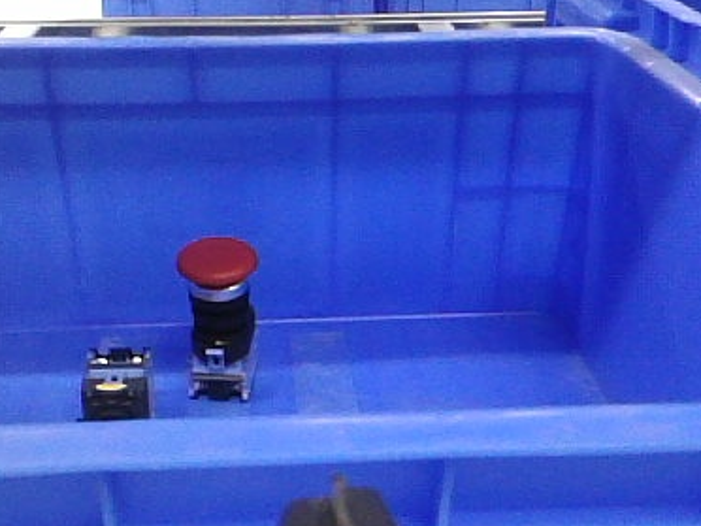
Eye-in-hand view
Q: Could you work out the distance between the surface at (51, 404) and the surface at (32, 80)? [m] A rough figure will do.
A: It comes to 0.16 m.
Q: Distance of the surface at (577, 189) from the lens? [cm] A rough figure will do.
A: The surface at (577, 189) sits about 49 cm away.
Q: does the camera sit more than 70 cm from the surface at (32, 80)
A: No.
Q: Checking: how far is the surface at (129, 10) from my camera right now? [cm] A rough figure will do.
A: Estimated at 146 cm.
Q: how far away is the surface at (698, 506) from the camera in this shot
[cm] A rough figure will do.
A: Around 20 cm.
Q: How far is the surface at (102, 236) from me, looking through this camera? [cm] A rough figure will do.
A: 48 cm.
